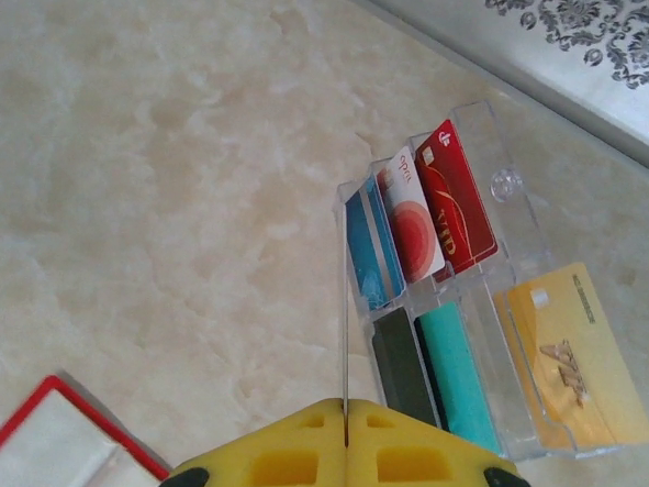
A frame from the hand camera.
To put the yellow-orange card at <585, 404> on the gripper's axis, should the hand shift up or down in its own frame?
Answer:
Down
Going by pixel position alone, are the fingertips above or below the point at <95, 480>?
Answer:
Above
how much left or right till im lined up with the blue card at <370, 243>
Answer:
Right: 2.1 cm
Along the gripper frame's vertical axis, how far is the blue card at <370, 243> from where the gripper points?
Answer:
Down: 4.9 cm
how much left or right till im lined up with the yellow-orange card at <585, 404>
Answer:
Right: 11.9 cm
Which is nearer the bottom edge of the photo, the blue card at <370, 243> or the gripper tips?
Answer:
The gripper tips
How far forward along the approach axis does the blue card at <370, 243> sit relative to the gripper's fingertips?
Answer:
20.8 cm
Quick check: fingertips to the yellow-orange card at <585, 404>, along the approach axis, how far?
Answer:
8.8 cm
